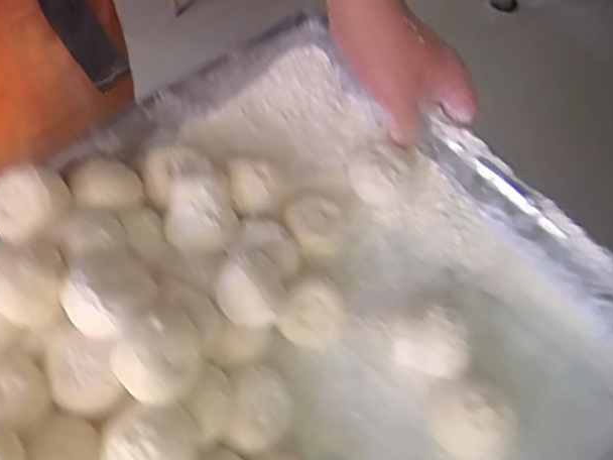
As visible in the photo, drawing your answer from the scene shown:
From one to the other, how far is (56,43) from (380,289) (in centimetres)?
29.8

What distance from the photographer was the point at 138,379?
0.312 m

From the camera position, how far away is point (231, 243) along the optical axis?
0.402 meters

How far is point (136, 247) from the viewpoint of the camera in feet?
1.272

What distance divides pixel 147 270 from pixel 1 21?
20.2cm

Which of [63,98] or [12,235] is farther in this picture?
[63,98]

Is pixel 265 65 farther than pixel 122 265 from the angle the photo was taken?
Yes

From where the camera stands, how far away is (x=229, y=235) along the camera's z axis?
401 mm

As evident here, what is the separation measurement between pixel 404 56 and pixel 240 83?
136mm

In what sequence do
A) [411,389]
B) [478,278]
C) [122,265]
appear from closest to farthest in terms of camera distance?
[122,265]
[411,389]
[478,278]

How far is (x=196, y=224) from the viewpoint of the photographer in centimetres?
39.1

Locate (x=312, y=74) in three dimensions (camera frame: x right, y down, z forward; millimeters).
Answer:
(4, -127, 484)

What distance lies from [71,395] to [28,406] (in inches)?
0.87

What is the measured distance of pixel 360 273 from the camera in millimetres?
433

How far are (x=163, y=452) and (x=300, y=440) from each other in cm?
10.2

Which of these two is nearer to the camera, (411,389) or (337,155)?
(411,389)

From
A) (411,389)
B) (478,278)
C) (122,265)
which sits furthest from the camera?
(478,278)

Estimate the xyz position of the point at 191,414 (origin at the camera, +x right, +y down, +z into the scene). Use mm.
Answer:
(-65, 103, 331)

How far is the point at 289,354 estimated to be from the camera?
395 millimetres

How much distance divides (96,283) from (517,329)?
0.941 feet

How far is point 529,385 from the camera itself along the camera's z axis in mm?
407

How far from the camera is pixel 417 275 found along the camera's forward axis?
435 millimetres

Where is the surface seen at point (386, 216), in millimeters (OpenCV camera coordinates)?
(60, -10, 445)
